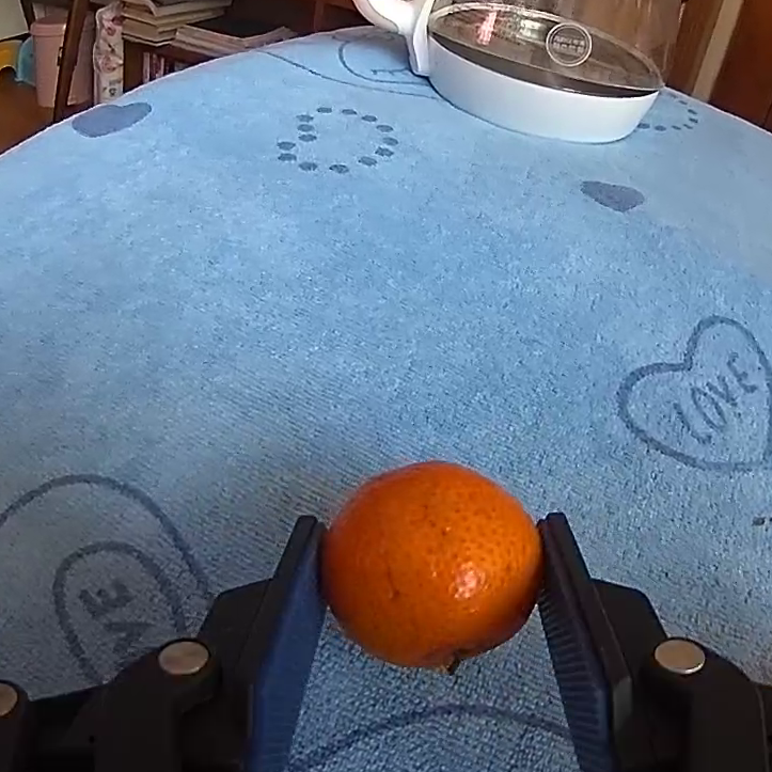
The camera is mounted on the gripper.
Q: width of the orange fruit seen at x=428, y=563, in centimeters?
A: 3.7
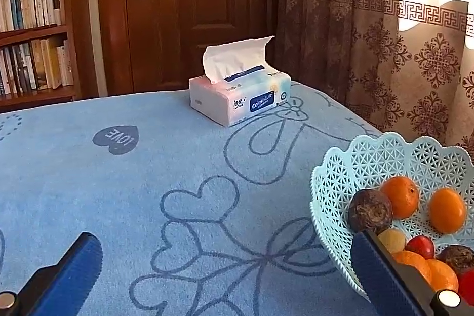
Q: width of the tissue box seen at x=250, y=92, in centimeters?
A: 6.4
